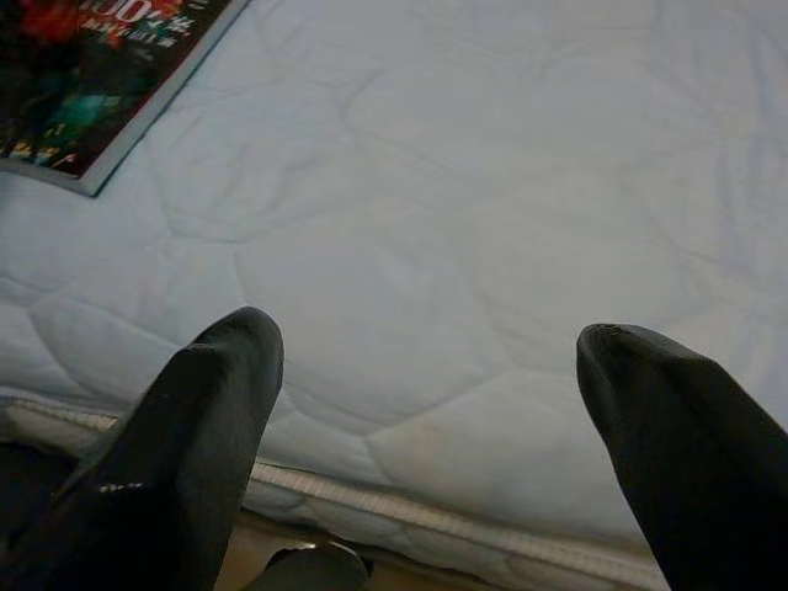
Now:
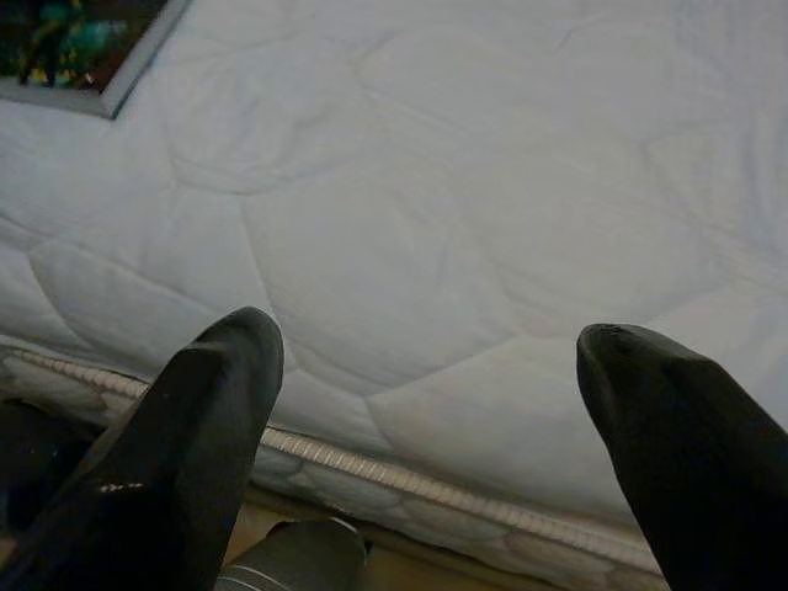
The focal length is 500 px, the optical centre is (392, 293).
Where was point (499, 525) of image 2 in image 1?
[500, 551]
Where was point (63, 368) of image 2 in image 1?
[65, 415]
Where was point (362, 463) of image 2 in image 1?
[363, 496]
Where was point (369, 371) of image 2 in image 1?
[367, 410]
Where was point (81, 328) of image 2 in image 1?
[82, 378]
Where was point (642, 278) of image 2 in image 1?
[626, 308]
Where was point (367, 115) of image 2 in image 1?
[354, 156]
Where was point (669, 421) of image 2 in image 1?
on the gripper
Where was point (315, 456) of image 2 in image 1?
[317, 491]
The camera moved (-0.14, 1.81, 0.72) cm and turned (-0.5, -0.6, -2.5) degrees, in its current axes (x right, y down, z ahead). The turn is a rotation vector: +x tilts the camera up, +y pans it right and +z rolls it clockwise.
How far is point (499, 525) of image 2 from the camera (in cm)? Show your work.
Match in image 1: (500, 551)
Lens distortion: small
With the camera's turn undone = (500, 551) rotated by (0.5, 0.6, 2.5) degrees = (494, 551)
Parallax in y = 551 - 525 = 26 px
Pixels from centre = 551 - 293 = 258 px
Depth = (focal length * move down - pixels from centre * move ahead) / parallax = (500 * 1.81 - 258 * 0.72) / 26 = (905 - 185.76) / 26 = 719.24 / 26 = 27.7 cm
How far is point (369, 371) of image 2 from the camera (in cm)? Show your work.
Match in image 1: (367, 410)
Lens distortion: small
With the camera's turn undone = (367, 410) rotated by (0.5, 0.6, 2.5) degrees = (367, 404)
Parallax in y = 404 - 371 = 33 px
Pixels from centre = 404 - 293 = 111 px
Depth = (focal length * move down - pixels from centre * move ahead) / parallax = (500 * 1.81 - 111 * 0.72) / 33 = (905 - 79.92) / 33 = 825.08 / 33 = 25.0 cm
